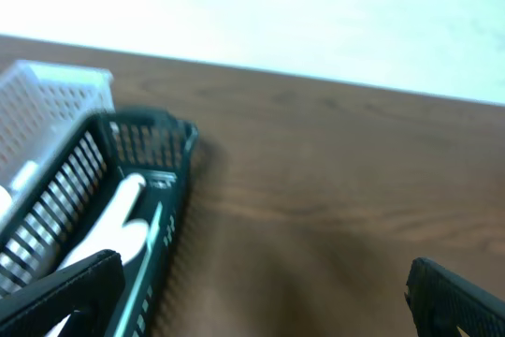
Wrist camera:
gripper to the white basket located at (x=34, y=101): go left or go right? Answer in a sentence.
The side of the gripper that the white basket located at (x=34, y=101) is on is the left.
How much left-right adjustment before the fingers are lined up with the black basket located at (x=131, y=140)? Answer in a sentence.
Centering the tool tip on the black basket located at (x=131, y=140) calls for a sideways translation of 0.159 metres to the left.
Would the gripper still be short of the white basket located at (x=34, y=101) after advancing 0.13 metres in the direction it points?
yes
Quick one: depth of the black basket located at (x=131, y=140)? Answer in a sentence.
Relative to the camera, the black basket located at (x=131, y=140) sits at a depth of 0.362 metres.
